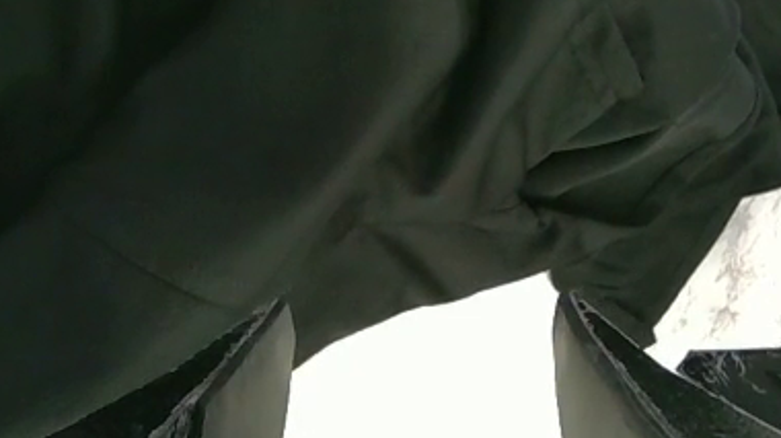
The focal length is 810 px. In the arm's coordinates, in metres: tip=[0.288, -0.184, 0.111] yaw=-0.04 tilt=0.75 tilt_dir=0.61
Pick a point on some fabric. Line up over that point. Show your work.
Fabric: pixel (165, 25)
Spot straight below the gripper: (281, 215)
Error right in the image ≈ -0.009 m
Error up in the image ≈ 0.039 m
Image right, in the arm's axes = (cos(yaw), sin(yaw)) = (cos(-0.04), sin(-0.04)) = (0.999, -0.040)
Image up, in the arm's axes = (-sin(yaw), cos(yaw)) = (0.040, 0.999)
Move = error right · image right + error up · image up = -0.009 · (0.999, -0.040) + 0.039 · (0.040, 0.999) = (-0.007, 0.039) m
Target = tip + move = (0.288, -0.184) + (-0.007, 0.039) = (0.281, -0.145) m
Distance to move = √((-0.007)² + 0.039²) = 0.040 m
Lined up before the move (within 0.02 m)? 0.040 ≥ 0.02, so no
